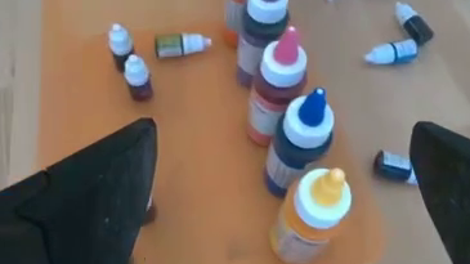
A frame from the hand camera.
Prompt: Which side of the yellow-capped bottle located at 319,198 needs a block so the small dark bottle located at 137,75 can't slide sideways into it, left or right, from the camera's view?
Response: Left

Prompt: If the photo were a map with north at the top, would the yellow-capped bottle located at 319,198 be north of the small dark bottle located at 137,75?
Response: No

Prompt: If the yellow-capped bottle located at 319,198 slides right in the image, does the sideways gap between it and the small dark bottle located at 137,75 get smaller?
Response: No

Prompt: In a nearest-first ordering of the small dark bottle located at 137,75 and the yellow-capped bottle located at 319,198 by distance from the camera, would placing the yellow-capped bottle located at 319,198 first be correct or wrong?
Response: Correct

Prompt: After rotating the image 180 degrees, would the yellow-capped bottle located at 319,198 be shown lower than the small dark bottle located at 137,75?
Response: No

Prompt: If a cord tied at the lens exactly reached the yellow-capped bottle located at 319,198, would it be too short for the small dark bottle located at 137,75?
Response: Yes

